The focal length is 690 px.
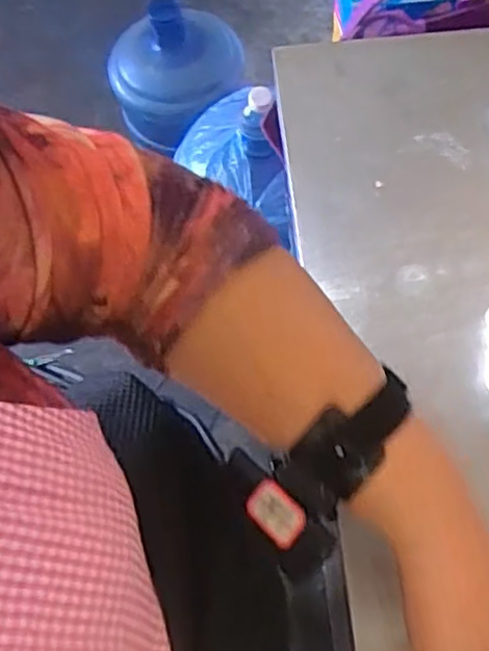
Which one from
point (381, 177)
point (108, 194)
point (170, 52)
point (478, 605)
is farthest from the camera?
point (170, 52)

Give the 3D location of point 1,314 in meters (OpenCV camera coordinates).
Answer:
(-0.087, -0.006, 0.265)

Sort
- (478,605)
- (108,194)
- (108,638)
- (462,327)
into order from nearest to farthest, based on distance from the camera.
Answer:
(108,638) → (108,194) → (478,605) → (462,327)

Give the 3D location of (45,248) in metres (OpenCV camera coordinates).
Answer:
(-0.074, -0.030, 0.268)

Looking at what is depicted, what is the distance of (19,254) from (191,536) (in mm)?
250

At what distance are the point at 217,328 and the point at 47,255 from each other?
0.088 meters

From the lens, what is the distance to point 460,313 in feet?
1.748

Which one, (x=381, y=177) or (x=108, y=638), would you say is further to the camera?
(x=381, y=177)

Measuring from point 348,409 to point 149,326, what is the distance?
0.332 ft

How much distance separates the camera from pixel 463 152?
586mm

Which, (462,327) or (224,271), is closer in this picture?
(224,271)

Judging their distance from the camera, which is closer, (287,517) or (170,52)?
(287,517)

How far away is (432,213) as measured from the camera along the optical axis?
567mm

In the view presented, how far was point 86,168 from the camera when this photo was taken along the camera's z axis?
0.952ft

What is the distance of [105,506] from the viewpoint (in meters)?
0.266

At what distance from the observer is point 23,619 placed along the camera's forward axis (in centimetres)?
23.2

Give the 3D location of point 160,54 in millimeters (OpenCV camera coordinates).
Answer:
(-141, -455, 1127)

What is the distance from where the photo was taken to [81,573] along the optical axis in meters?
0.249

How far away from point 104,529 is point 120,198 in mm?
130

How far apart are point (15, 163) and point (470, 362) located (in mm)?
377

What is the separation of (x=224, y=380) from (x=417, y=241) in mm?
283

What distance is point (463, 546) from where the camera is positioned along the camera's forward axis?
0.334 meters

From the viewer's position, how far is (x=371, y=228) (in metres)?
0.563
